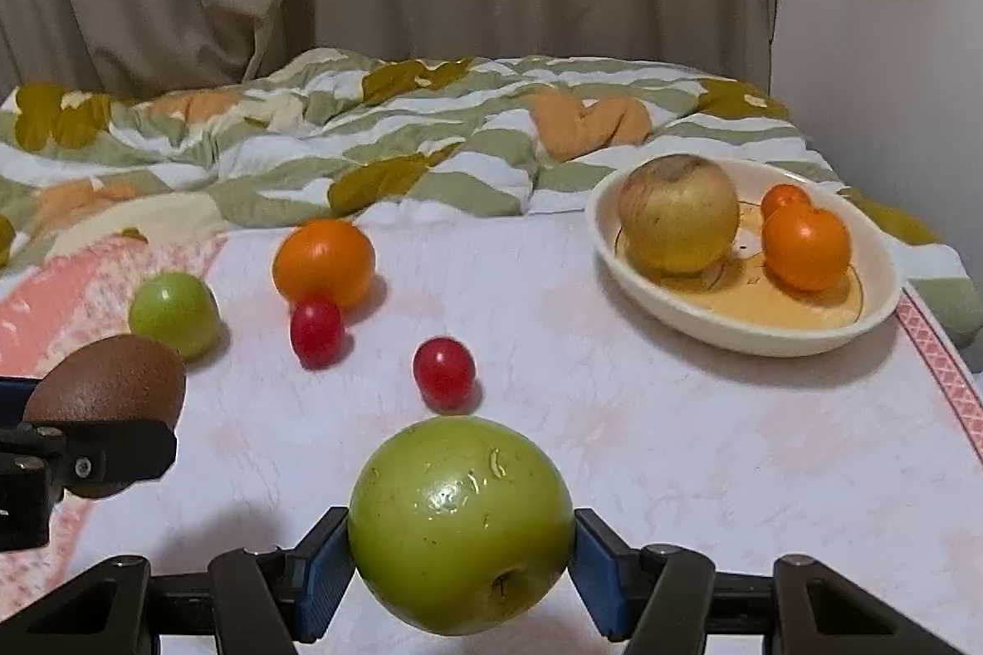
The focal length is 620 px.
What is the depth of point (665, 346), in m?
0.314
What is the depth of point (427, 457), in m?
0.123
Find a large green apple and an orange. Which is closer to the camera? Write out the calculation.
Large green apple: pixel (459, 524), depth ≈ 11.4 cm
Orange: pixel (325, 258), depth ≈ 33.1 cm
Compare the depths: 11.4 < 33.1
Answer: large green apple
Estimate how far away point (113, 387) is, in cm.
16.6
